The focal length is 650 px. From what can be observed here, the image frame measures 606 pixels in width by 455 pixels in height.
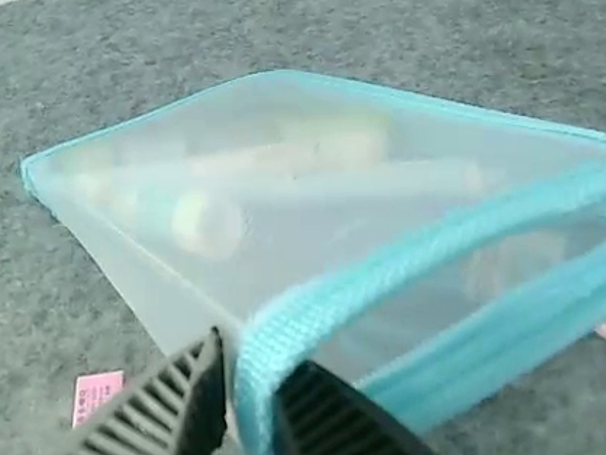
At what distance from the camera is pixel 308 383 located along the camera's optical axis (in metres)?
0.107

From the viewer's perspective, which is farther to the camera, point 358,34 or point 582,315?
point 358,34

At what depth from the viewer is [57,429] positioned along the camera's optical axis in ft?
0.676

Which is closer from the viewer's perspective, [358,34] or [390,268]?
[390,268]

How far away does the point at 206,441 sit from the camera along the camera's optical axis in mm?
103

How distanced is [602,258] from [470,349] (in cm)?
3.7

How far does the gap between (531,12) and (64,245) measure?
0.216 metres

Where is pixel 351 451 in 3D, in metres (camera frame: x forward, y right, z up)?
(0.090, 0.007, -0.031)

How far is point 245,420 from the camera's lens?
0.110 meters

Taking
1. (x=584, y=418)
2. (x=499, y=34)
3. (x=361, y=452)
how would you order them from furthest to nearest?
(x=499, y=34) > (x=584, y=418) > (x=361, y=452)

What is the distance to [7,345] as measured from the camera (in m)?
0.228

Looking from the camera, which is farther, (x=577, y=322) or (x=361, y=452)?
(x=577, y=322)

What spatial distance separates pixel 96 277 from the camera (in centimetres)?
24.2

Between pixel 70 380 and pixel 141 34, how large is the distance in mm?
194

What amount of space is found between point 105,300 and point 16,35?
0.621ft

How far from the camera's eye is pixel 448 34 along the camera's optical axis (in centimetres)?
28.7

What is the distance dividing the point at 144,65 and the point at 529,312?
0.246 metres

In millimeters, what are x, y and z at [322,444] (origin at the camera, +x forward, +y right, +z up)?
(92, 3, -31)

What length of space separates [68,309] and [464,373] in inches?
6.18

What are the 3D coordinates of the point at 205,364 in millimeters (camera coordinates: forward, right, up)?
(110, -17, -23)

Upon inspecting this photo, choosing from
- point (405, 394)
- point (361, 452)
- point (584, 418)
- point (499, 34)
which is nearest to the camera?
point (361, 452)

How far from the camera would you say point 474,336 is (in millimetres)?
130

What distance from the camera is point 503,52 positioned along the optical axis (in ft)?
0.889
